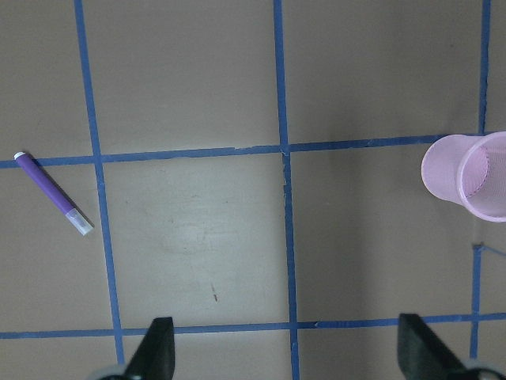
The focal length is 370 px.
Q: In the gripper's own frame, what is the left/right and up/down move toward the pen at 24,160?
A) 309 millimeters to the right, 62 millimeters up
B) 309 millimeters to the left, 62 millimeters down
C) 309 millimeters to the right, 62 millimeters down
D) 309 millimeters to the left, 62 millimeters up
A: D) 309 millimeters to the left, 62 millimeters up
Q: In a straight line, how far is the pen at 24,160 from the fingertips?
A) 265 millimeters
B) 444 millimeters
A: B) 444 millimeters
